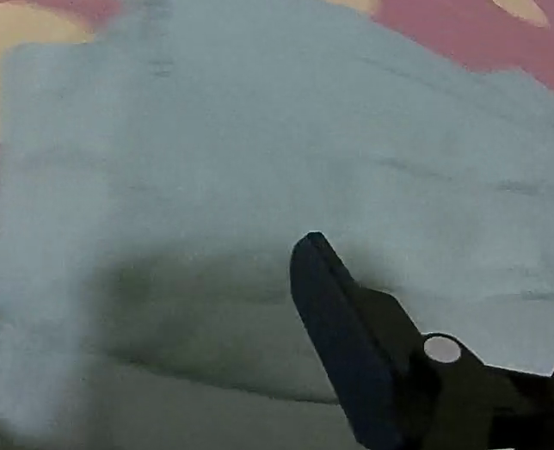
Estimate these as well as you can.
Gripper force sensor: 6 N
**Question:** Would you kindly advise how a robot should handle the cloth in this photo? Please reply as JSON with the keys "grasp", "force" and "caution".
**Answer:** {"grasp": "pinch a fold or an edge of the fabric", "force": "gentle but firm enough to avoid slipping", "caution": "lift slowly and avoid catching the surface underneath"}

**Question:** Judging by depth only, is the light blue garment at pixel x=337, y=188 nearer to the viewer than the spot at pixel x=204, y=338? True or false?
**Answer:** False.

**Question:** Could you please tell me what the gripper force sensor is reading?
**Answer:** 6 N

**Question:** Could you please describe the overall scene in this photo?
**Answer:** A pale grey-blue piece of fabric with some creases fills most of the view, lying on a surface patterned in pinkish red and cream. A dark gripper finger reaches in from the lower right and casts a soft shadow. The image is somewhat blurry and dimly lit.

**Question:** Camera distance of the spot at pixel x=371, y=30? Reply in plain English.
**Answer:** Maybe 315 mm.

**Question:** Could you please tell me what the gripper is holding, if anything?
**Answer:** It doesn't appear to be holding anything.

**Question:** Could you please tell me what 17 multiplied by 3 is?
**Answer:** 51

**Question:** Does the spot at pixel x=82, y=379 or the spot at pixel x=403, y=168 sit farther from the camera? Reply in plain English.
**Answer:** That would be the spot at pixel x=403, y=168.

